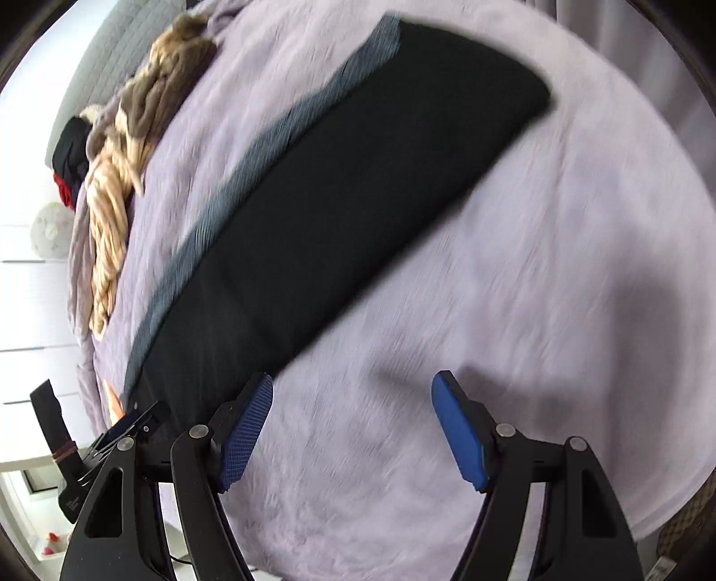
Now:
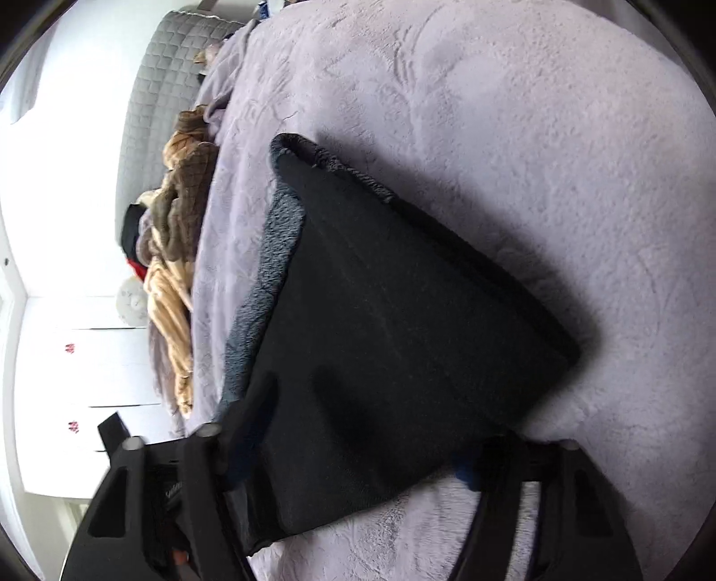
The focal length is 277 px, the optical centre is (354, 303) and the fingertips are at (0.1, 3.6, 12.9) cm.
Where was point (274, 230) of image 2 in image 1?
[361, 53]
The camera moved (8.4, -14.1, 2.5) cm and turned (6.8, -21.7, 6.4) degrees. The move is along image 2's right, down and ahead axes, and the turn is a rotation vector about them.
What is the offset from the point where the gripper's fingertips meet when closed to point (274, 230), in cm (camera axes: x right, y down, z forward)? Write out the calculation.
Same point in image 1: (361, 53)
Lens distortion: significant, but it mostly cancels in the depth
Without the rotation = (361, 53) rotated by (-6.8, 21.7, -6.4) degrees = (440, 89)
Shift in x = 440 - 274 = 166 px
Pixels from centre = 440 - 354 = 86 px
Depth = (focal length · move right - pixels from centre · move ahead) / shift = (277 · 8.4 - 86 · 2.5) / 166 = (2326.8 - 215) / 166 = 2111.8 / 166 = 12.7 cm
Right of the camera ≈ -3.9 cm
Down from the camera ≈ -3.6 cm
Offset = (right, down, depth) - fingertips = (-3.9, -3.6, 12.7) - (0.1, 3.6, 12.9) = (-4.0, -7.2, -0.2) cm
Is that point where the fingertips would close? no
